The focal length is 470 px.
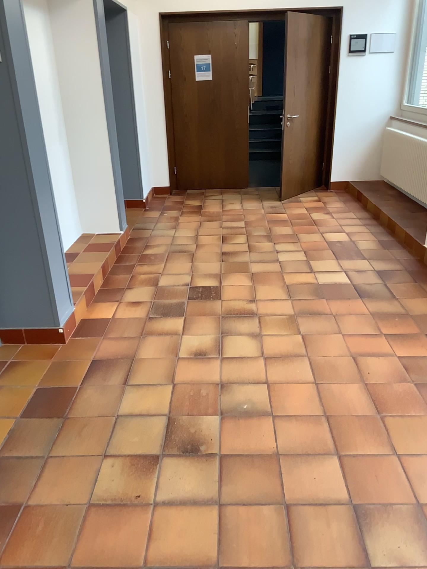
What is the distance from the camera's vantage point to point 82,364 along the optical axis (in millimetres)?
2697

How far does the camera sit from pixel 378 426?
2154 mm

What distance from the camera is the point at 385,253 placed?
4.19 m

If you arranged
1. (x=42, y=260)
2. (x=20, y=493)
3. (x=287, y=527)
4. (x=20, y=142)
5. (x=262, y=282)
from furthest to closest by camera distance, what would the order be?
(x=262, y=282)
(x=42, y=260)
(x=20, y=142)
(x=20, y=493)
(x=287, y=527)

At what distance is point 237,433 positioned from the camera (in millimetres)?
2141

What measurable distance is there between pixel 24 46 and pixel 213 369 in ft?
6.45

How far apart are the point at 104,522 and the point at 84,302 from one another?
188 cm

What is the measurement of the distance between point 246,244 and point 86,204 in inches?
62.3

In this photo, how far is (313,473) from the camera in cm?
191

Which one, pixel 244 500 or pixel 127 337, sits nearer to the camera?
pixel 244 500

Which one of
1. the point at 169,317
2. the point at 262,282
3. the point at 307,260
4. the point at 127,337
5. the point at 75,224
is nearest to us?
the point at 127,337

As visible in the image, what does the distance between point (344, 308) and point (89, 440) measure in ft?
6.25

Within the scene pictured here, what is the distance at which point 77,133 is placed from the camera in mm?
4277

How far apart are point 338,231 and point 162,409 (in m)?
3.10

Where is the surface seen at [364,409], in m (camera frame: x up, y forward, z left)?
(-0.63, 2.27, -0.73)

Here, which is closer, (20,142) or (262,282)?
(20,142)

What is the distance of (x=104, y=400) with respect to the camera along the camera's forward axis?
2.39 m

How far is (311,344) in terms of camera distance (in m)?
2.83

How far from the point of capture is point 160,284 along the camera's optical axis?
3691 mm

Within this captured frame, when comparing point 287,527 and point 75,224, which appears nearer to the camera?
point 287,527

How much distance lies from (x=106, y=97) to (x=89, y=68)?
10.8 inches

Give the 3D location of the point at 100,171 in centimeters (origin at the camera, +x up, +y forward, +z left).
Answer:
(100, 442, 105)

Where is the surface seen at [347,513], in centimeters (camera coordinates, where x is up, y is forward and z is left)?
(-86, 174, -49)
